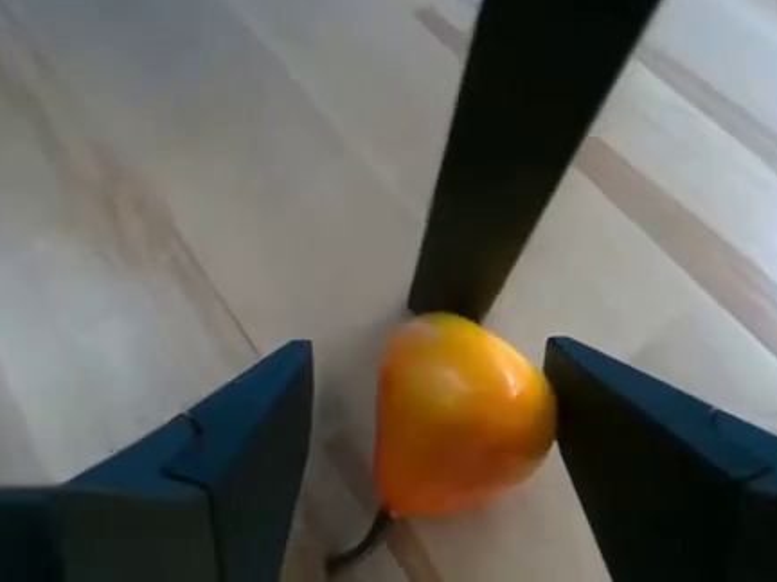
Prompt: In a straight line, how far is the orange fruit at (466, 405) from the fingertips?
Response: 20 millimetres.

